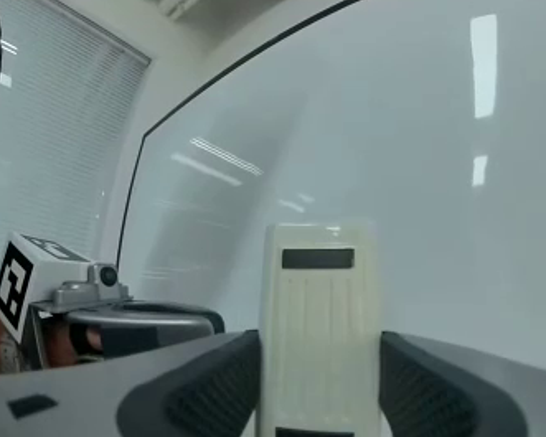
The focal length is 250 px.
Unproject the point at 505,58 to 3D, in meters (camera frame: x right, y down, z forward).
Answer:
(0.252, -0.182, 0.172)

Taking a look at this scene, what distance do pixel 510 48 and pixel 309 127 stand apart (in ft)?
0.92

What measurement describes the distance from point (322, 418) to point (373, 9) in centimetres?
50.0

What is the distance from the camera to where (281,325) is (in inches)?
3.83

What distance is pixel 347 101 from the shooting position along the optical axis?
0.30 meters

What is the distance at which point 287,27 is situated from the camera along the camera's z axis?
99.1 centimetres

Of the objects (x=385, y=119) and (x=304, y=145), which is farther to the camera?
(x=304, y=145)

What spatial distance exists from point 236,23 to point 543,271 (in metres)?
1.86

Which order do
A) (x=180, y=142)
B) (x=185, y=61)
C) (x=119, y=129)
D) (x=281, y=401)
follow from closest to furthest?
(x=281, y=401) → (x=180, y=142) → (x=119, y=129) → (x=185, y=61)

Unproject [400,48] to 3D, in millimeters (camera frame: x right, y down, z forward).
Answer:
(163, -231, 265)

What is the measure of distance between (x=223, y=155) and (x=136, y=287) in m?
0.42

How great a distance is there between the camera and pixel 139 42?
1.18m

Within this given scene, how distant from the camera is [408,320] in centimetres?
20.4

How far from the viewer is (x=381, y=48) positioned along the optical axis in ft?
0.93

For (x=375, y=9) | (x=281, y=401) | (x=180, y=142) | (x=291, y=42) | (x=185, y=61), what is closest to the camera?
(x=281, y=401)

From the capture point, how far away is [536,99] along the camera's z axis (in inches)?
5.85

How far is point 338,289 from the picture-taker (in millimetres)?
96

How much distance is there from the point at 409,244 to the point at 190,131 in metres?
0.55

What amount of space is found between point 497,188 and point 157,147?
31.50 inches

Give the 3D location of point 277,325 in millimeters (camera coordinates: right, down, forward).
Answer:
(1, 44, 98)

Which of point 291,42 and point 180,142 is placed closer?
point 291,42

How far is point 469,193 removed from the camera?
0.19 meters

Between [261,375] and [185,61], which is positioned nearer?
[261,375]
